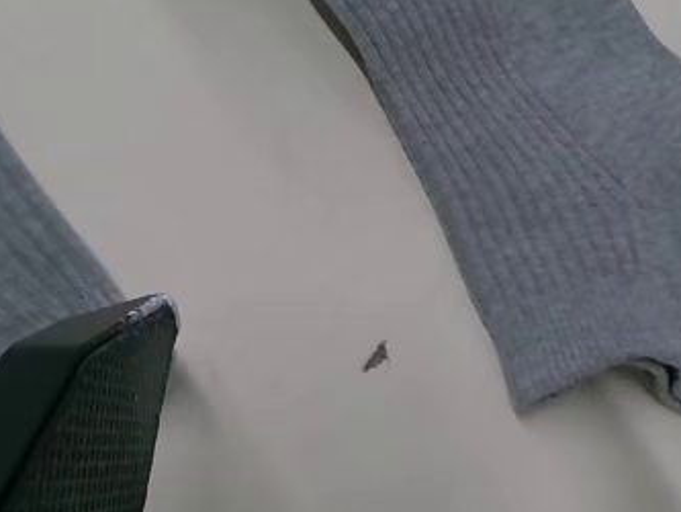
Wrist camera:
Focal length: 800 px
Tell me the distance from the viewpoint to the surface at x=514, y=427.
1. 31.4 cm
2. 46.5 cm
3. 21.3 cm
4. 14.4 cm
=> 4
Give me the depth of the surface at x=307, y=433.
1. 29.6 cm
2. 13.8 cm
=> 2
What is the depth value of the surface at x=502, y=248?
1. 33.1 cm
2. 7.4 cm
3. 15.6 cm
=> 3
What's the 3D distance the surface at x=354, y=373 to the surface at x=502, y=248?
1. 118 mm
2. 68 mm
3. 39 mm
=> 3
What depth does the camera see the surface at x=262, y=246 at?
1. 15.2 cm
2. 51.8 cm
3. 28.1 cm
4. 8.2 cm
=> 1
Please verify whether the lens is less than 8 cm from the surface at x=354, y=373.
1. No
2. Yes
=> 1
